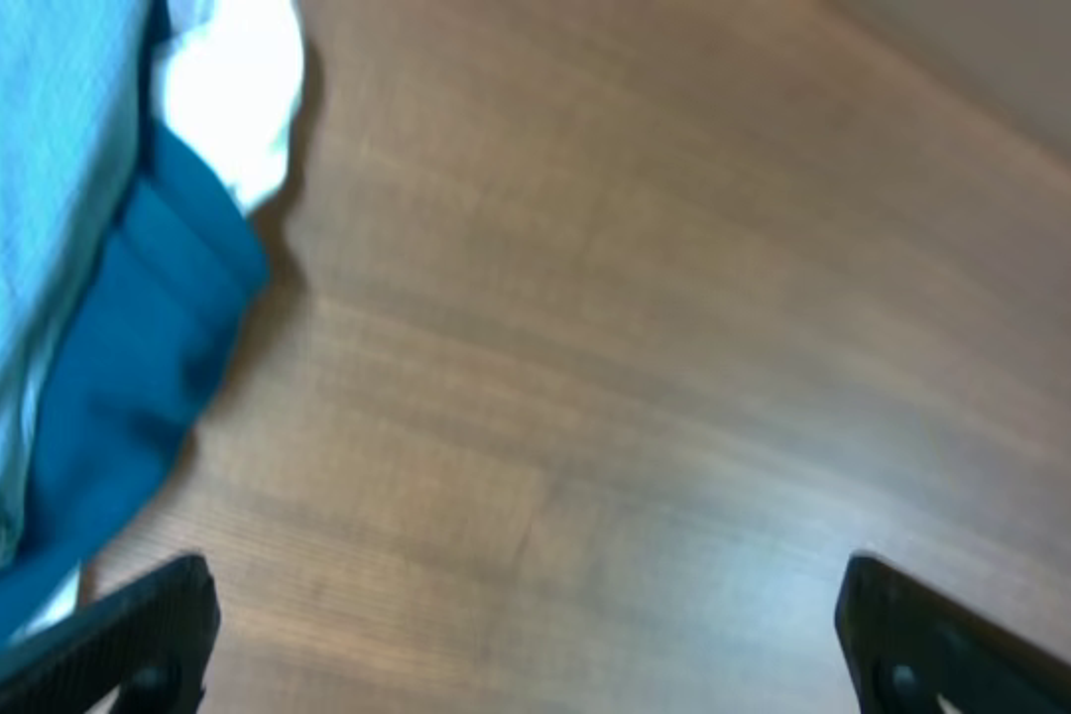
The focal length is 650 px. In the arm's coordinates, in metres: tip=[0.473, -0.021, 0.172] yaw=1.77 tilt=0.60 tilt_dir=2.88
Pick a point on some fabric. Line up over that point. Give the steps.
Fabric: pixel (18, 70)
Spot straight below the gripper: (402, 466)
Offset right in the picture ≈ -0.128 m
Offset up in the picture ≈ 0.131 m
Picture right, in the arm's axes = (cos(yaw), sin(yaw)) = (cos(1.77), sin(1.77)) = (-0.198, 0.980)
Picture up, in the arm's axes = (-sin(yaw), cos(yaw)) = (-0.980, -0.198)
Move = offset right · picture right + offset up · picture up = -0.128 · (-0.198, 0.980) + 0.131 · (-0.980, -0.198) = (-0.103, -0.151) m
Target = tip + move = (0.473, -0.021) + (-0.103, -0.151) = (0.370, -0.172) m
Length of the move = √((-0.103)² + (-0.151)²) = 0.183 m
Lined up to begin with (within 0.02 m)? 0.183 ≥ 0.02, so no
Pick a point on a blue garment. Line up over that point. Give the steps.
Blue garment: pixel (181, 270)
Spot straight below the gripper: (402, 466)
Offset right in the picture ≈ -0.078 m
Offset up in the picture ≈ 0.070 m
Picture right, in the arm's axes = (cos(yaw), sin(yaw)) = (cos(1.77), sin(1.77)) = (-0.198, 0.980)
Picture up, in the arm's axes = (-sin(yaw), cos(yaw)) = (-0.980, -0.198)
Move = offset right · picture right + offset up · picture up = -0.078 · (-0.198, 0.980) + 0.070 · (-0.980, -0.198) = (-0.053, -0.090) m
Target = tip + move = (0.473, -0.021) + (-0.053, -0.090) = (0.420, -0.111) m
Length of the move = √((-0.053)² + (-0.090)²) = 0.104 m
Lined up to begin with (within 0.02 m)? 0.104 ≥ 0.02, so no
